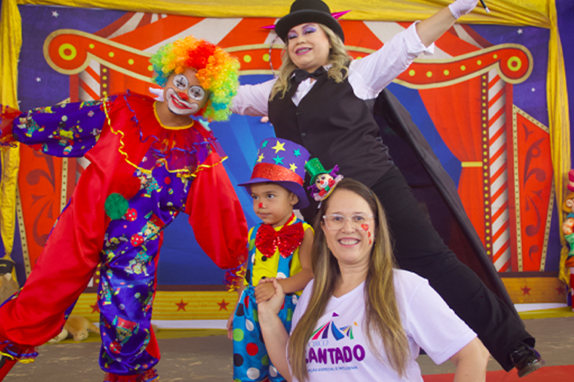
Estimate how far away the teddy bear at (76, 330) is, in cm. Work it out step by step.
Edges: (52, 338), (99, 334)
Real size ≈ 32.4 cm
Size in the image = √((99 − 52)² + (338 − 334)²) = 47 px
Focal length ≈ 480 px
Depth = focal length × real size ÷ size in the image = 480 × 32.4 ÷ 47 = 330.9 cm
